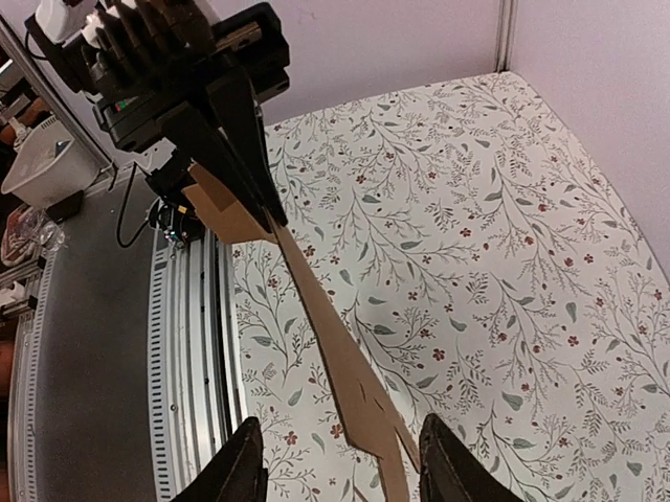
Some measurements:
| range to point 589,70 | 482mm |
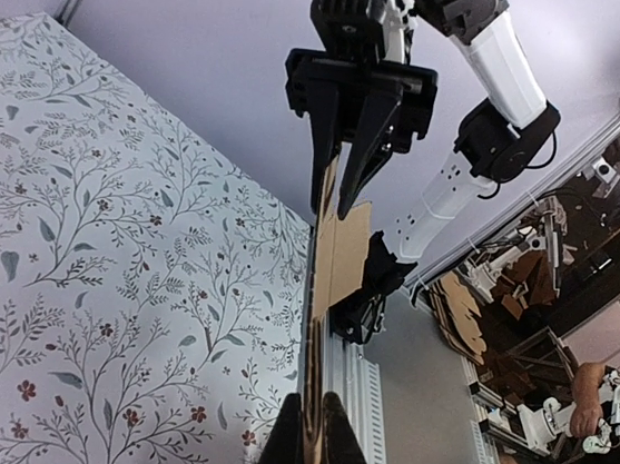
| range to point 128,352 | 330mm |
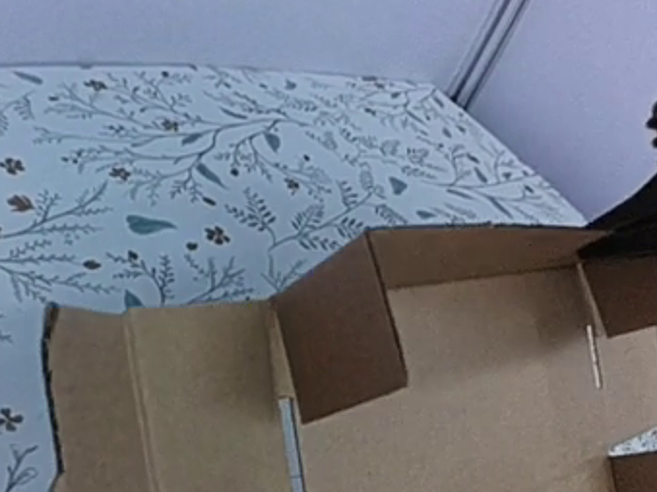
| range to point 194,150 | 494mm |
